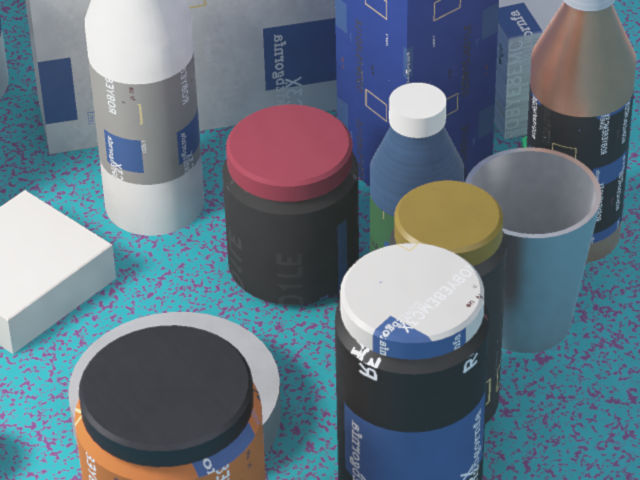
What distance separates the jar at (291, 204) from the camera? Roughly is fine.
1.3 metres
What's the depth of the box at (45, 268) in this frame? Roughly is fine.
1.3 metres
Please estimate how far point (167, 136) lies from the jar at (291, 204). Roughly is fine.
0.1 metres
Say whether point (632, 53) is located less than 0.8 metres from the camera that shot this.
no
